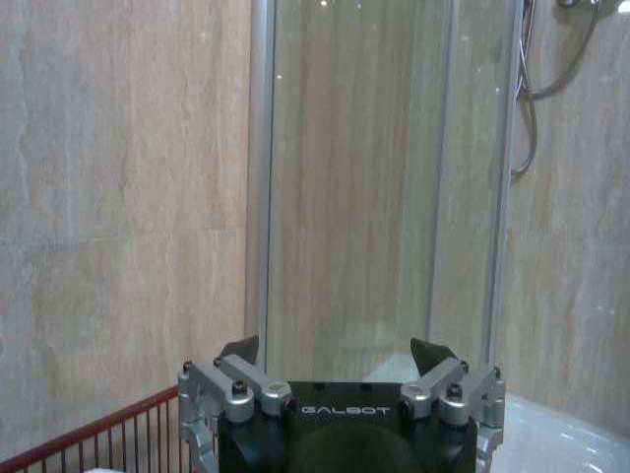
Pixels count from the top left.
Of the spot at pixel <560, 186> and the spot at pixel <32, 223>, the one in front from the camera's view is the spot at pixel <32, 223>.
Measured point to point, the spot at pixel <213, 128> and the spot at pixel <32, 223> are 0.270 m apart.
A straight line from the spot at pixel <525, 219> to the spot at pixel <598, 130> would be 0.253 m long.
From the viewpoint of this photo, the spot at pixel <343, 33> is 0.639 m away.
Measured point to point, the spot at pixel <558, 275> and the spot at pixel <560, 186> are 0.200 m apart.
